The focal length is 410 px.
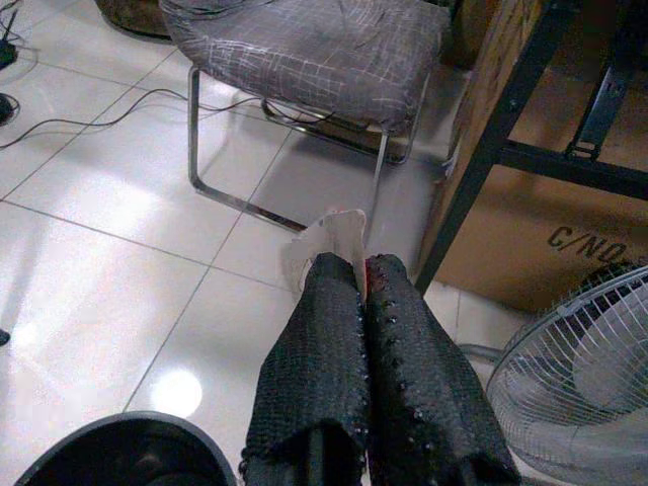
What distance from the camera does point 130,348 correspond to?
0.779 meters

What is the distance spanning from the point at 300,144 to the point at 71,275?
0.662m

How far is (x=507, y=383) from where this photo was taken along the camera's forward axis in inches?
19.20

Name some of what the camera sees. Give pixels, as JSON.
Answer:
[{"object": "pale scrap", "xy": [329, 238]}]

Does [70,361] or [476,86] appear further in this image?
[476,86]

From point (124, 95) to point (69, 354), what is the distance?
0.814m

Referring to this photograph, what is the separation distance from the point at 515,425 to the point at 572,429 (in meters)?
0.070

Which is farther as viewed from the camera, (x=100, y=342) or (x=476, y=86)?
(x=476, y=86)

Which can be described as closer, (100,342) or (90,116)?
(100,342)

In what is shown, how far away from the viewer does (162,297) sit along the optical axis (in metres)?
0.852

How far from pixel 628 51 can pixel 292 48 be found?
0.475m

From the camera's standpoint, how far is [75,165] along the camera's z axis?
104.2 centimetres

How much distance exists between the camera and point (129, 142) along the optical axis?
1114 mm

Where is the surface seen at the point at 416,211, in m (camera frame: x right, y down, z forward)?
(0.233, -0.066, 1.063)

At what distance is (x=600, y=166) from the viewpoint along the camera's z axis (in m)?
0.458

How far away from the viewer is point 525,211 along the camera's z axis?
0.666 m

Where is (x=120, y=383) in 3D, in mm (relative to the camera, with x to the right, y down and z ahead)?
(-373, 266, 739)

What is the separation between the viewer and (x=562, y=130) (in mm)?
551
